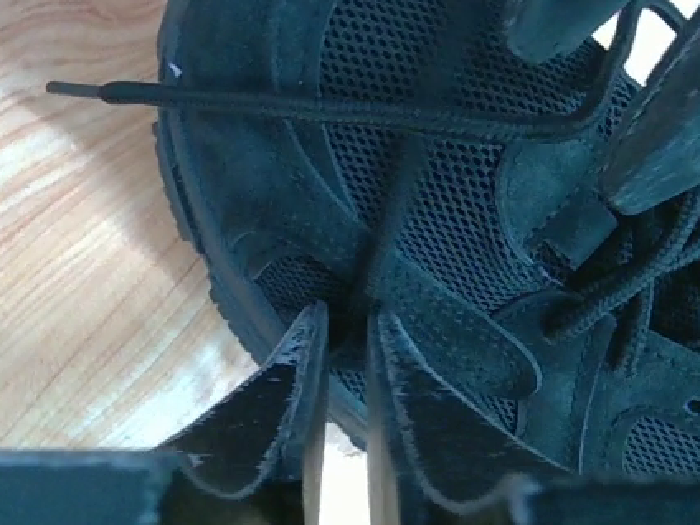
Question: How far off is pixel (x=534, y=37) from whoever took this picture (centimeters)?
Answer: around 10.7 centimeters

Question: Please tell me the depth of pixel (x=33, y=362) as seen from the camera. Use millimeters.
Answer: around 165 millimeters

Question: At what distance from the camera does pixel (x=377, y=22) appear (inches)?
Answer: around 4.8 inches

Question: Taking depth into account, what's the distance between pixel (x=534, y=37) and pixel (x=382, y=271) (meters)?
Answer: around 0.049 meters

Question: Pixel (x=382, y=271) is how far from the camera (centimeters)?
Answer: around 13.2 centimeters

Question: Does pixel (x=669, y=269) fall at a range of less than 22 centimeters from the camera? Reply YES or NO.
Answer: YES

